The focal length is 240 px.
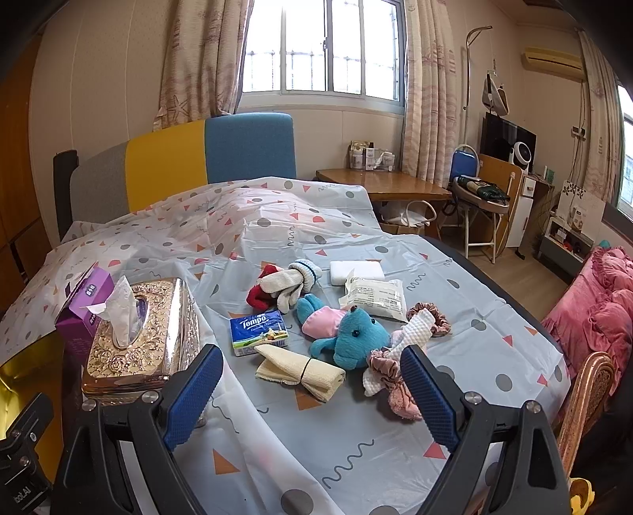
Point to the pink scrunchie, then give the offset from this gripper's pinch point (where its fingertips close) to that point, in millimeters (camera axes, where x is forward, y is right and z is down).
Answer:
(392, 388), offset (95, 84, 81)

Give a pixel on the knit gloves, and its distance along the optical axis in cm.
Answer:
(287, 283), 37.6 cm

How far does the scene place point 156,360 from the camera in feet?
0.58

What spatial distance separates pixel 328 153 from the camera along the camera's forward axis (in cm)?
127.3

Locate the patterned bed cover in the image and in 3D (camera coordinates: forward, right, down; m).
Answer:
(495, 345), at (0.297, 0.297, 0.111)

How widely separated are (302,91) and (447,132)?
3.013 ft

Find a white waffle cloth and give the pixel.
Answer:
(412, 329)

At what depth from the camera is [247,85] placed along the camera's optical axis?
0.98 m

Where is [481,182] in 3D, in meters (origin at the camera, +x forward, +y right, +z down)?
(1.307, 1.204, -0.663)

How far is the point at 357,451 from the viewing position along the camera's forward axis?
19.8 cm

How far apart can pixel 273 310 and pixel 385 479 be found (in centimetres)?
28.9

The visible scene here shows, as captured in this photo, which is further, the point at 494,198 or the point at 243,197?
the point at 494,198

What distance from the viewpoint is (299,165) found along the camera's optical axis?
1264 mm

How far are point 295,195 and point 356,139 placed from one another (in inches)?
31.23

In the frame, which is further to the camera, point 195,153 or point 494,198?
point 494,198

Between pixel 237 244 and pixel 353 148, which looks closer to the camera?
pixel 237 244

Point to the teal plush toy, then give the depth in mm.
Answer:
(350,337), 276 mm

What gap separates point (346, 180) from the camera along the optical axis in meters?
1.04

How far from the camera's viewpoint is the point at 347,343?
0.898 feet

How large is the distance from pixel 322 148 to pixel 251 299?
1185 millimetres

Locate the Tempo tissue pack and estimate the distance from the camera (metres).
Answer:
(259,331), 0.314 metres

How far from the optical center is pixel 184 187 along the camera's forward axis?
85.9cm

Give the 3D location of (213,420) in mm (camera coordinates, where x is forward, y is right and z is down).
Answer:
(220, -108, 161)
